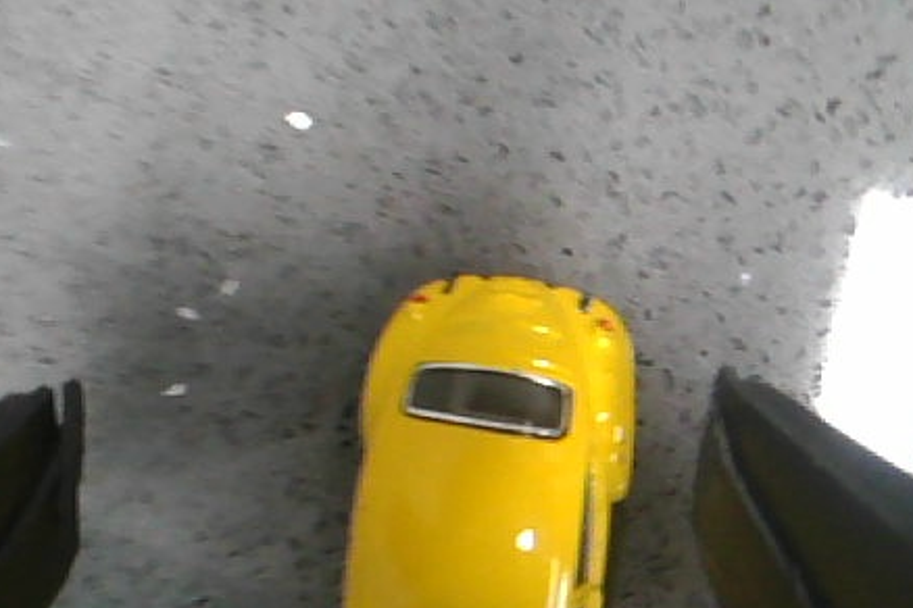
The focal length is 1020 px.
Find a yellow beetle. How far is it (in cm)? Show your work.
Location: (497, 398)
Endpoints: (353, 512), (606, 540)
Apparent span = sqrt((606 - 353)**2 + (540 - 512)**2) = 255 px
True span ~ 4.0 cm
Depth = focal length * true span / apparent span = 1020 * 4.0 / 255 = 16.0 cm
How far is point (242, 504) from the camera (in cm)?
20.3
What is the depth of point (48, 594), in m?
0.099
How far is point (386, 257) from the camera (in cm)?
20.3
